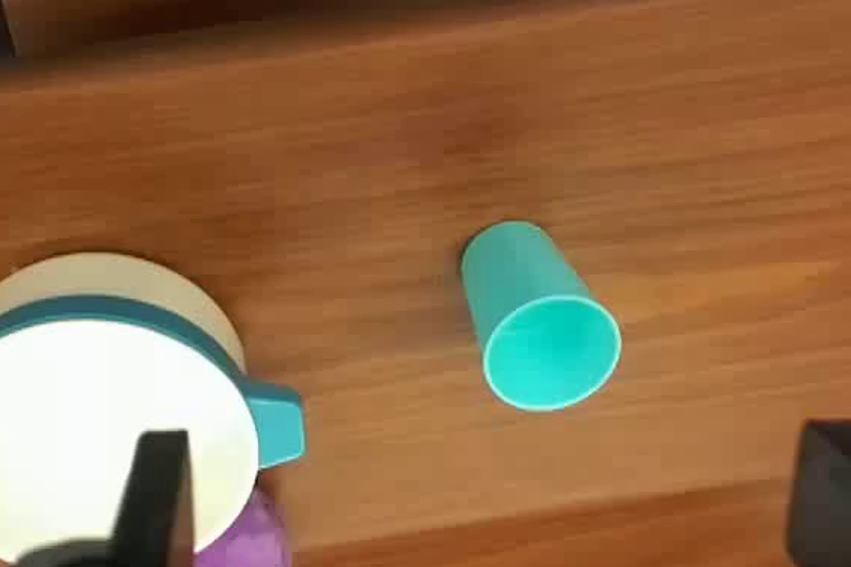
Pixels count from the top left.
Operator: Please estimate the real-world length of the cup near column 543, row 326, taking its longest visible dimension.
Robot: around 7.5 cm
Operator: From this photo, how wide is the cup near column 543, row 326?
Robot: My estimate is 4.5 cm.
